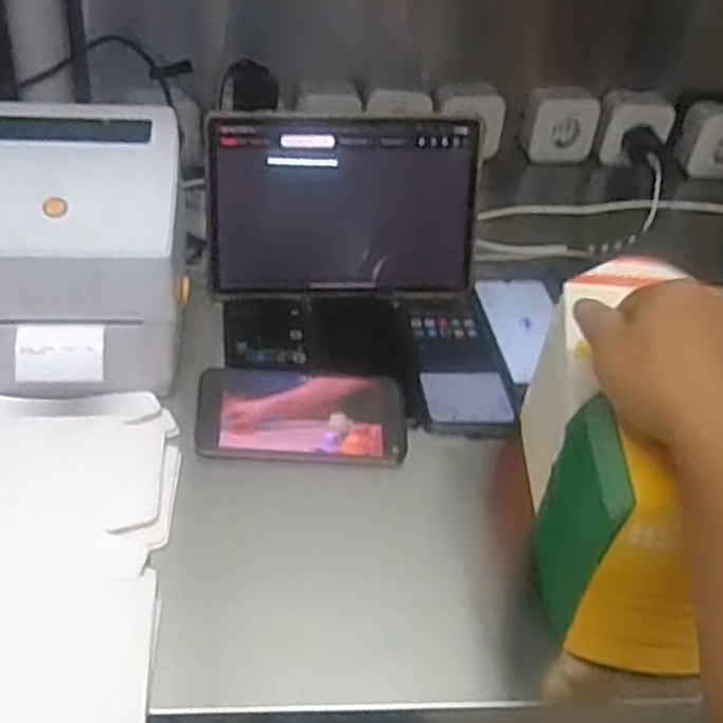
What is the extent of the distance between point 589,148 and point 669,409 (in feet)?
2.38

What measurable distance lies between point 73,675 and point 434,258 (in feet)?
1.60

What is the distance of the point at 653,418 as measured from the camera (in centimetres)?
42.9

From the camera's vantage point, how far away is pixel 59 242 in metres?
0.57

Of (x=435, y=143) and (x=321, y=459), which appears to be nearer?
(x=321, y=459)

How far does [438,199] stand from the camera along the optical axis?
2.561 ft

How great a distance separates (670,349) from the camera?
0.43 metres

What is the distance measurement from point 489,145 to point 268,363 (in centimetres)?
48.5

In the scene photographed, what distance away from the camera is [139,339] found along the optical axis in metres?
0.60

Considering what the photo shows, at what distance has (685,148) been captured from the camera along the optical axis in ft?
3.51

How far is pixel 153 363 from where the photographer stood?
619 mm

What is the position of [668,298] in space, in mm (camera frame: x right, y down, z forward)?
(166, -34, 464)

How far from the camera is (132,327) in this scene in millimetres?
592

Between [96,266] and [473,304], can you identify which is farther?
[473,304]

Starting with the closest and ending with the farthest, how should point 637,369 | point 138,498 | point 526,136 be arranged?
point 637,369
point 138,498
point 526,136

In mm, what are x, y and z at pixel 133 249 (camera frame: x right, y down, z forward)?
(-162, -78, 570)

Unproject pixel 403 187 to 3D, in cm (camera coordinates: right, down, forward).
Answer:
(3.7, -16.1, 77.6)

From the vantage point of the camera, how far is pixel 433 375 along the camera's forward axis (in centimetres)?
71.0

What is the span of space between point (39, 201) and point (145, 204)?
7.6 centimetres

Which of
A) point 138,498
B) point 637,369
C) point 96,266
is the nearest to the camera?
point 637,369

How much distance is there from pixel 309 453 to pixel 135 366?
0.15 m

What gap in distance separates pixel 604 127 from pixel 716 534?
0.79m

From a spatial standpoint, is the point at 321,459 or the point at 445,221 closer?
the point at 321,459
